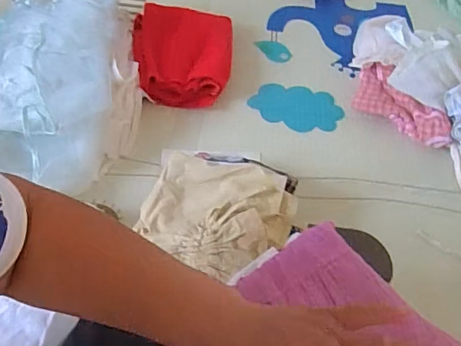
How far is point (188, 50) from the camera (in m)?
0.787
